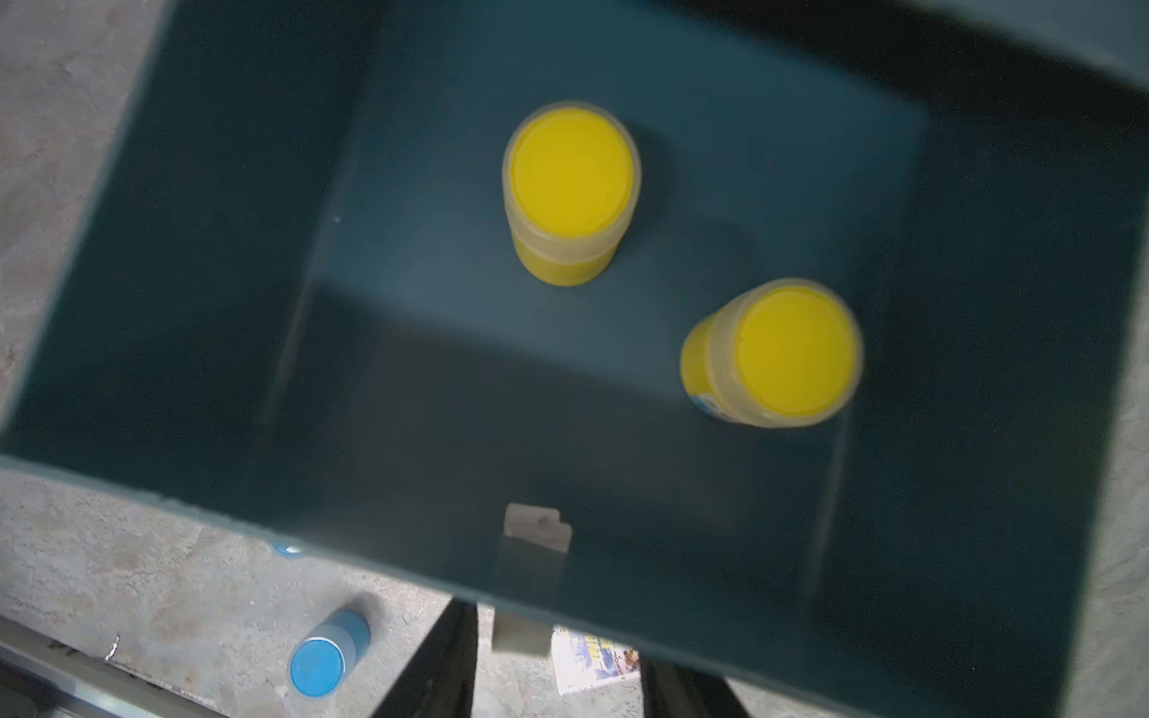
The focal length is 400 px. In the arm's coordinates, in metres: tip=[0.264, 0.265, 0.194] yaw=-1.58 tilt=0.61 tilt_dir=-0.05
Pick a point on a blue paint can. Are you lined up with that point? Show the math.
Blue paint can: pixel (325, 656)
Going straight down, the gripper lands at: (561, 606)
Error right in the image ~ -0.135 m
Error up in the image ~ -0.083 m
Image right, in the arm's axes = (cos(yaw), sin(yaw)) = (cos(-1.58), sin(-1.58)) = (-0.009, -1.000)
Image up, in the arm's axes = (-sin(yaw), cos(yaw)) = (1.000, -0.009)
Move = error right * image right + error up * image up = -0.135 * (-0.009, -1.000) + (-0.083) * (1.000, -0.009) = (-0.082, 0.136) m
Goal = tip + move = (0.264, 0.265) + (-0.082, 0.136) = (0.182, 0.401) m
Length of the move = sqrt((-0.082)**2 + 0.136**2) = 0.159 m
Lined up (within 0.02 m)? 0.159 >= 0.02, so no
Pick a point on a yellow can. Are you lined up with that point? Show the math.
Yellow can: pixel (572, 168)
Going straight down, the gripper lands at: (561, 606)
Error right in the image ~ 0.001 m
Error up in the image ~ 0.100 m
Image right, in the arm's axes = (cos(yaw), sin(yaw)) = (cos(-1.58), sin(-1.58)) = (-0.009, -1.000)
Image up, in the arm's axes = (-sin(yaw), cos(yaw)) = (1.000, -0.009)
Move = error right * image right + error up * image up = 0.001 * (-0.009, -1.000) + 0.100 * (1.000, -0.009) = (0.100, -0.002) m
Goal = tip + move = (0.264, 0.265) + (0.100, -0.002) = (0.364, 0.263) m
Length of the move = sqrt(0.100**2 + (-0.002)**2) = 0.100 m
Lined up (within 0.02 m)? 0.100 >= 0.02, so no
